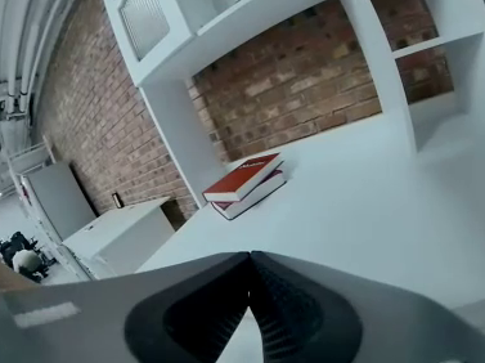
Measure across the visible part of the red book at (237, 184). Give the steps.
Actual size ~ 25.6 cm
Edges: (214, 201), (278, 154)
Size in pixels = sqrt((278 - 214)**2 + (201 - 154)**2) = 79 px
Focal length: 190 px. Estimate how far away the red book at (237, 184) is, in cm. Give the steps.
Depth = focal length * actual size / size in pixels = 190 * 25.6 / 79 = 61.6 cm
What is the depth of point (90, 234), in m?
1.089
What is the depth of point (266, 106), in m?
0.772
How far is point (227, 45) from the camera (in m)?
0.618
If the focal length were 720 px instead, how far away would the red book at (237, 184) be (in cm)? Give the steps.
Depth = focal length * actual size / size in pixels = 720 * 25.6 / 79 = 233.3 cm
